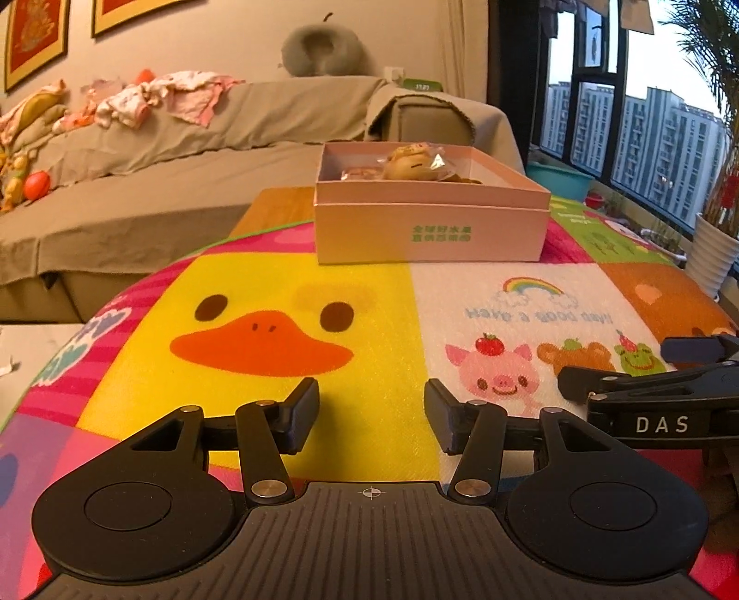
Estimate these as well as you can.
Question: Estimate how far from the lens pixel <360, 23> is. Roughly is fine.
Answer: 43 inches

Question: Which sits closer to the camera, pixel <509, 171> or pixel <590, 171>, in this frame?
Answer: Pixel <509, 171>

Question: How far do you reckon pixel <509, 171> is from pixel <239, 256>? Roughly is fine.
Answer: 11 inches

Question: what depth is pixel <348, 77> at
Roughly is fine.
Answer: 43 inches

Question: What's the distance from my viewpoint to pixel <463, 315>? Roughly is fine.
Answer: 9 inches

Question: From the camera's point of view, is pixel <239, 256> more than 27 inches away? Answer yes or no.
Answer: No

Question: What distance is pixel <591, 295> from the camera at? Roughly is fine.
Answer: 10 inches

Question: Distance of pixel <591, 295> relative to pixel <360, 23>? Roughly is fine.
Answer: 58 inches

